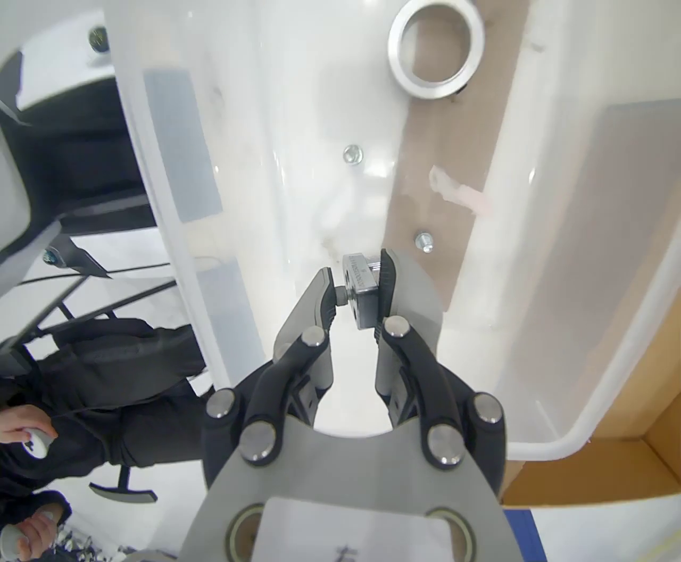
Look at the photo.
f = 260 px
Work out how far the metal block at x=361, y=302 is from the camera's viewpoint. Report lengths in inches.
4.7
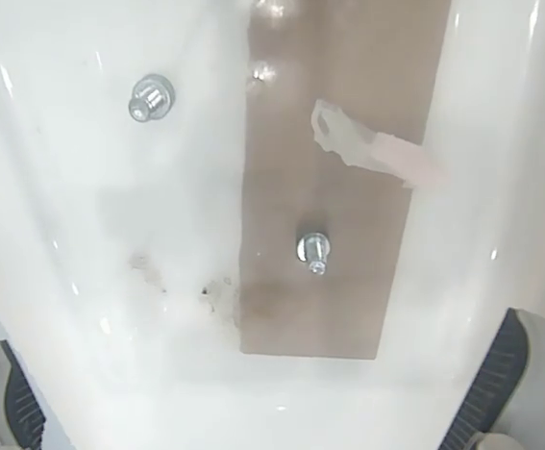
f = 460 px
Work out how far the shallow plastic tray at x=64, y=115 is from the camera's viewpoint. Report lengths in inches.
6.3
